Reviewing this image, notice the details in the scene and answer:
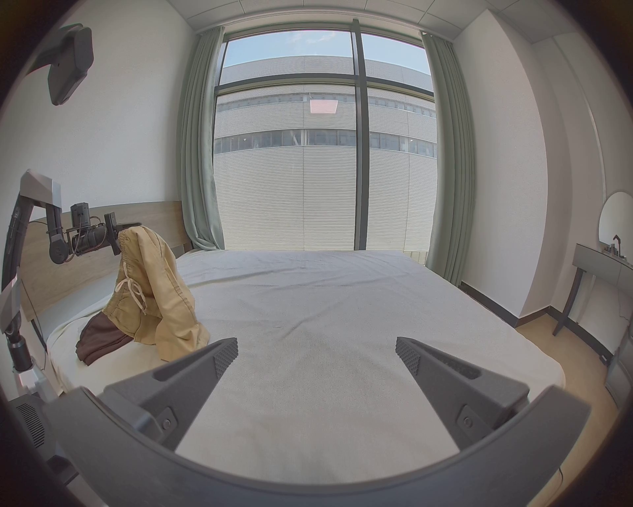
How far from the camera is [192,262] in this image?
1110 millimetres

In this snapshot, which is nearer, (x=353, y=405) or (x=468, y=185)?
(x=353, y=405)

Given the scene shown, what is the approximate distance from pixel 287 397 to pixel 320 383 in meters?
0.08

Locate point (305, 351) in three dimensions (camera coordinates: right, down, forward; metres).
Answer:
(-0.032, 0.267, 0.429)

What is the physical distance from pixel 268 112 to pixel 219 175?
746 millimetres

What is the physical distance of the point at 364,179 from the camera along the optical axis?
1.35 m

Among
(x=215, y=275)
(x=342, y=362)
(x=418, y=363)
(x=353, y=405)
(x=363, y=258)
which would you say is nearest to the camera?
(x=418, y=363)

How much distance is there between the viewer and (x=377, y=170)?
4.489 ft

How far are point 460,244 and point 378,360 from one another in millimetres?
1645

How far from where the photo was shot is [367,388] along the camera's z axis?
1.018ft

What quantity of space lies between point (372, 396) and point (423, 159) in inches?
71.68

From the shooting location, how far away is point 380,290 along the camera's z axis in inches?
30.06

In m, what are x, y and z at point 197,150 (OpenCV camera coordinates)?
(-1.046, -0.911, 1.170)

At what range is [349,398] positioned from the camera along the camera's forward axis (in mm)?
291

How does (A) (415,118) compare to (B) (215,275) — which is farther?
(A) (415,118)

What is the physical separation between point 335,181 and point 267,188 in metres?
0.62

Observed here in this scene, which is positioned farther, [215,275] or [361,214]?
[361,214]

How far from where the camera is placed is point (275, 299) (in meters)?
0.69

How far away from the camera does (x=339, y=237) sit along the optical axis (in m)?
1.61

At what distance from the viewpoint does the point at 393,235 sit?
151.4 cm

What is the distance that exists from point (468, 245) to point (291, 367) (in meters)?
1.93

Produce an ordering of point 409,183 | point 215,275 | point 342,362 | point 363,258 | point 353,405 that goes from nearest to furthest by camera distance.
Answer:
point 353,405 < point 342,362 < point 215,275 < point 363,258 < point 409,183

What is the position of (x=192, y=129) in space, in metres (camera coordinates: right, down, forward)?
(-1.100, -1.099, 1.086)
